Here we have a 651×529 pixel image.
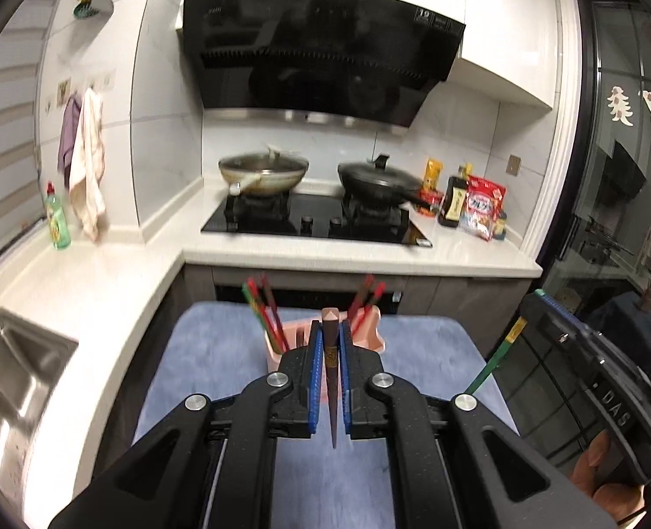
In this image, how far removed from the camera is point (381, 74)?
0.785 meters

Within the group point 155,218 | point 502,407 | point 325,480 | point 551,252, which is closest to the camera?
point 325,480

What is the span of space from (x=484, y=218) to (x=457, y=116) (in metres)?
0.536

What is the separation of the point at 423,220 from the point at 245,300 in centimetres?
78.0

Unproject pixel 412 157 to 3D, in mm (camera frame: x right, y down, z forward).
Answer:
(416, -510, 1164)

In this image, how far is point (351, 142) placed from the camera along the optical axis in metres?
1.109

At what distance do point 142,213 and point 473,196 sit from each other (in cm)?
122.9

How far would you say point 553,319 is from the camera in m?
0.109

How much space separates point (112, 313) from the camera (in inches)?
16.63

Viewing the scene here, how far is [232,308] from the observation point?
0.586 metres

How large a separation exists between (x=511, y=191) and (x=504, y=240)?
0.802 feet

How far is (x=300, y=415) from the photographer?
71 millimetres

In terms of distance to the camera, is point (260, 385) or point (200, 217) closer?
point (260, 385)

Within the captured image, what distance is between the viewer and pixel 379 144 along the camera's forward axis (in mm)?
1123

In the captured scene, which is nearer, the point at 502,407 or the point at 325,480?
the point at 325,480

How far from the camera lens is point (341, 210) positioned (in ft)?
3.440

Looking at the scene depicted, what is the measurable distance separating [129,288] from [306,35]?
84.8cm

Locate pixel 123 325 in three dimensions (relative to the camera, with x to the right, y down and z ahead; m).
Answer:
(-0.397, 0.122, 0.405)

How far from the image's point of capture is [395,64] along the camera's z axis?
26.13 inches

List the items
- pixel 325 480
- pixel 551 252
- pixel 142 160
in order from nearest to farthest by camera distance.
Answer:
pixel 325 480, pixel 142 160, pixel 551 252

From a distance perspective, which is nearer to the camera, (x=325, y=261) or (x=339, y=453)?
(x=339, y=453)

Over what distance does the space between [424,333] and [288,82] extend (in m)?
0.956

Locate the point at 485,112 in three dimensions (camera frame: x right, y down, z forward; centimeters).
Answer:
(82.4, -78.1, 103.7)
